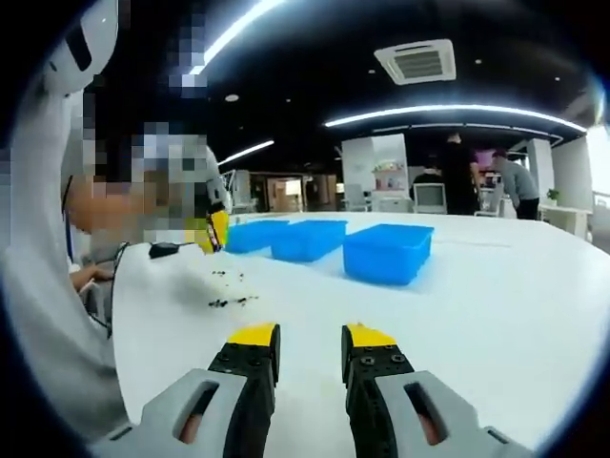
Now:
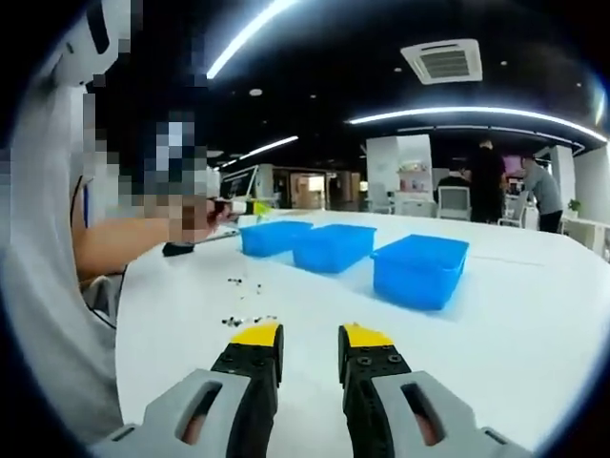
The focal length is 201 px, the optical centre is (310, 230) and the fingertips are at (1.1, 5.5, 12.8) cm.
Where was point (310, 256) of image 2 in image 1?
[287, 249]
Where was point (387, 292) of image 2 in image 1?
[357, 272]
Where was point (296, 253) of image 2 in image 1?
[274, 247]
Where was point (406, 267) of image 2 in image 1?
[375, 251]
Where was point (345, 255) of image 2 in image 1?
[319, 246]
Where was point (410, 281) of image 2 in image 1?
[376, 260]
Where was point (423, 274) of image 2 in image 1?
[391, 256]
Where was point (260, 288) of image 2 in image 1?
[242, 276]
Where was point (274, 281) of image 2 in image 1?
[255, 271]
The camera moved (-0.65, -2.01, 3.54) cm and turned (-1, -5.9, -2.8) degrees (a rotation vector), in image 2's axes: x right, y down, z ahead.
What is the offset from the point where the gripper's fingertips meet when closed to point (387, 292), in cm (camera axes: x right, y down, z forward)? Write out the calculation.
Match in image 1: (357, 272)
Lens distortion: too large to triangulate
Depth by eye ≈ 24.6 cm
Right of the camera ≈ 10.3 cm
Down from the camera ≈ 8.3 cm
Offset = (right, down, depth) - fingertips = (10.3, 8.3, 24.6) - (1.1, 5.5, 12.8) = (9.2, 2.8, 11.8) cm
If I closed now, would that point be between the fingertips? no
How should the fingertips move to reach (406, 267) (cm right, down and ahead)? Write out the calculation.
Match in image 1: (375, 251)
Lens distortion: too large to triangulate
Depth by eye ≈ 21.9 cm
Right of the camera ≈ 11.5 cm
Down from the camera ≈ 4.5 cm
Offset = (right, down, depth) - fingertips = (11.5, 4.5, 21.9) - (1.1, 5.5, 12.8) = (10.4, -1.0, 9.1) cm
If I closed now, would that point be between the fingertips? no
